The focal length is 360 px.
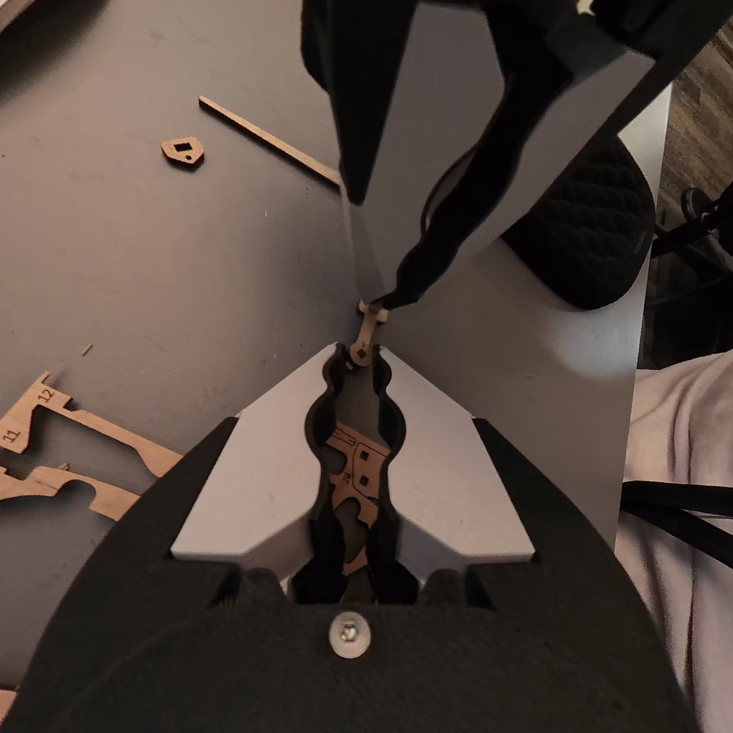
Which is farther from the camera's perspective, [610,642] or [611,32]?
[611,32]

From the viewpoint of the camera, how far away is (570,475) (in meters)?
0.196

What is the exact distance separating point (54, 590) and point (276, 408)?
8.5 centimetres

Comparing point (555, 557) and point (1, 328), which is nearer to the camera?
point (555, 557)

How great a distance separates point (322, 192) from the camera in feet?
0.558

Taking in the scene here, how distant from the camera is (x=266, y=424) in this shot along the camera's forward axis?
93 mm

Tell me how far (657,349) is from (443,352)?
5.451 feet

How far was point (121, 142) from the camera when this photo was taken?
0.138m

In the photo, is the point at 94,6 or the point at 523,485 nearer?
the point at 523,485

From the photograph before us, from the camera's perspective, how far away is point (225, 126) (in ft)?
0.515

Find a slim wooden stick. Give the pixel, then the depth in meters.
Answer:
(266, 136), 0.160 meters

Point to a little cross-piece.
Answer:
[372, 308]

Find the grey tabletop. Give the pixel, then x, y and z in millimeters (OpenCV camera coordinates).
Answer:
[125,248], at (-86, -42, 130)

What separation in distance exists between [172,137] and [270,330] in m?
0.085

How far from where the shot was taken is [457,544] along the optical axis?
64mm

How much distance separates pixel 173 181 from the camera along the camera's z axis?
0.143 meters

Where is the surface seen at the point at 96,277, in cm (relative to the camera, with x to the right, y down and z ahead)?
(-9.3, -3.0, 12.5)

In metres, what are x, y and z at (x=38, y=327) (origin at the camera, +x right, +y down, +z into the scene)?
(-0.105, -0.012, 0.115)

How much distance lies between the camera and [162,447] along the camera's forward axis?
11.8cm

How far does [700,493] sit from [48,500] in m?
0.290
